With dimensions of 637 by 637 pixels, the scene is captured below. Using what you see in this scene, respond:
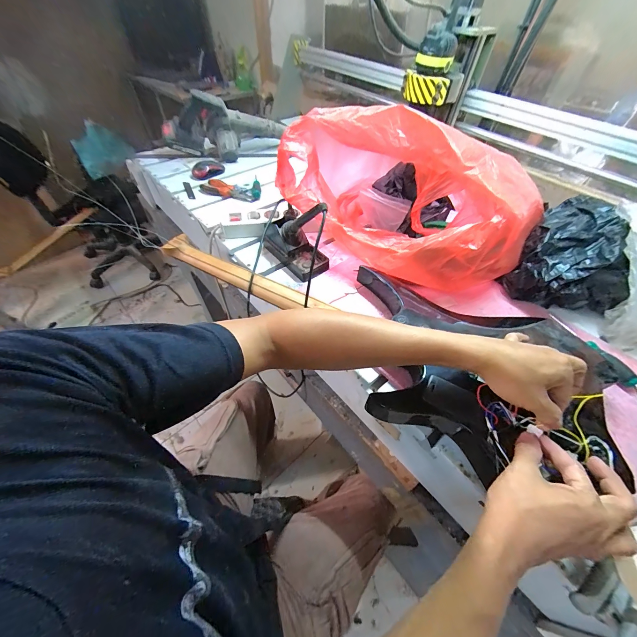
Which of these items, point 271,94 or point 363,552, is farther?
point 271,94

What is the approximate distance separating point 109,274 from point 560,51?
2035mm

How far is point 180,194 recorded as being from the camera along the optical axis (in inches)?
28.04

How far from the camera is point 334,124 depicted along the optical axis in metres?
0.514

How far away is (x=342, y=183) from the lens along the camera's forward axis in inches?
27.12

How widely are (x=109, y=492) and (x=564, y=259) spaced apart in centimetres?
64.9

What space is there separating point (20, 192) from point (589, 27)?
7.050ft

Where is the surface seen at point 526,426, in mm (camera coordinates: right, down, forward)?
(252, 131, 337)

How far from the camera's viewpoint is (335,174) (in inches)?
26.29

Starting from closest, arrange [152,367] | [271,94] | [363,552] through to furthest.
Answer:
[152,367]
[363,552]
[271,94]

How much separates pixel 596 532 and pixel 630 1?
1.416 m

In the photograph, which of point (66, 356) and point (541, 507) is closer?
point (66, 356)

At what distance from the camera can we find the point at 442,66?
62.7 cm

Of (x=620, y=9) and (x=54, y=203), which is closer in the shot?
(x=620, y=9)

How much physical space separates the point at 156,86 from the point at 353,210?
1201 mm

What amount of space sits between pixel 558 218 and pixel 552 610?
1.933 feet

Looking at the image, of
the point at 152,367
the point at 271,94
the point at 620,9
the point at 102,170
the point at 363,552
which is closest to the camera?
the point at 152,367

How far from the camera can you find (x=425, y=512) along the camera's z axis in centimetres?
48.8

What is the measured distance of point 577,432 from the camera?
334 mm

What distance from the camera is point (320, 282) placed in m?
0.546

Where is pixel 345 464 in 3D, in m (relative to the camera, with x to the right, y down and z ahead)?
(0.111, 0.602, 1.146)

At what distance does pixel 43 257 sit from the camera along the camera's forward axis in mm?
1475

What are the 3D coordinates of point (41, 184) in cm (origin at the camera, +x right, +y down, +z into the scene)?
(-121.1, -58.5, 122.0)
